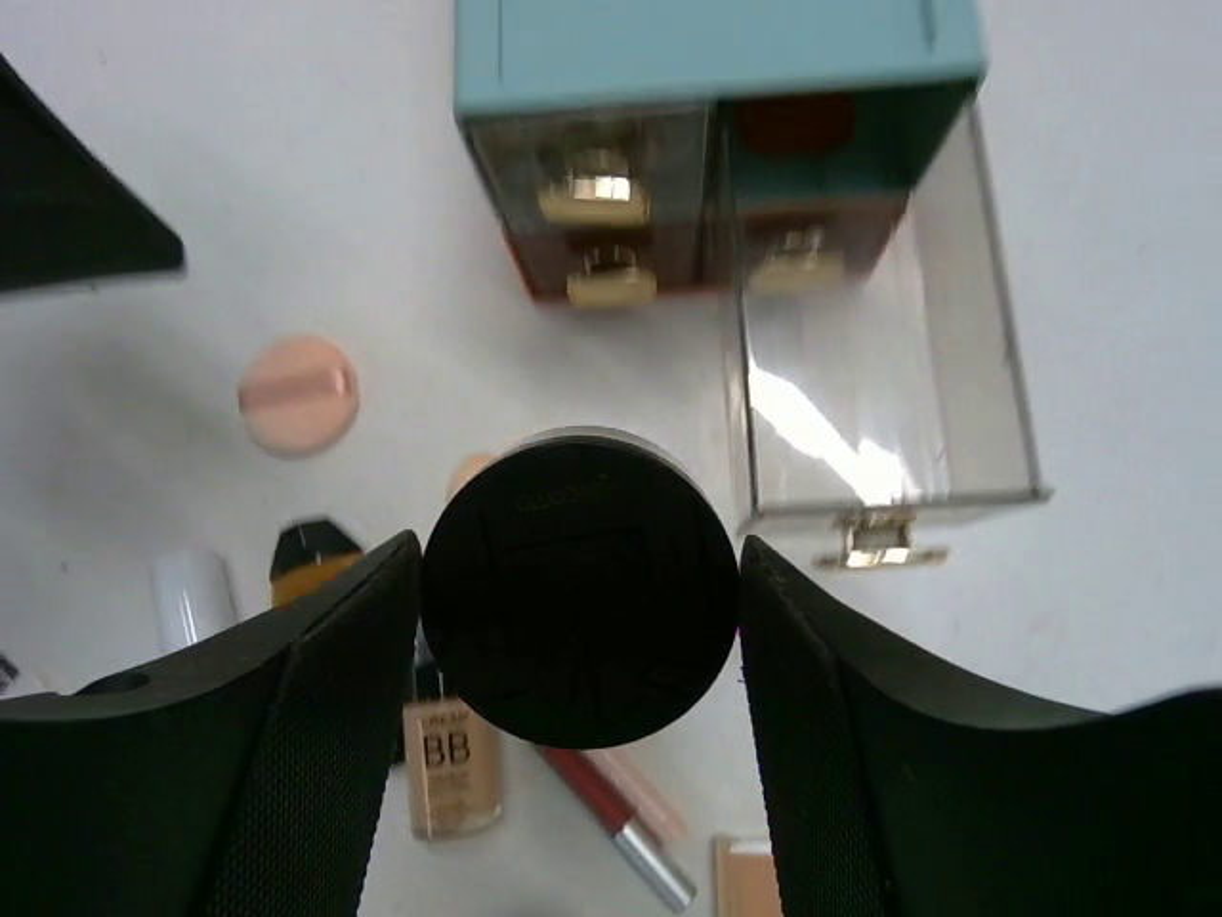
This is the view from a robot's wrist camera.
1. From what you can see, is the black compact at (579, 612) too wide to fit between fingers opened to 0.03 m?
Yep.
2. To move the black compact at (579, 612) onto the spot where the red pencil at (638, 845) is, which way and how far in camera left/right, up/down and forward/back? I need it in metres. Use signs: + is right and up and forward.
0.018, -0.132, 0.173
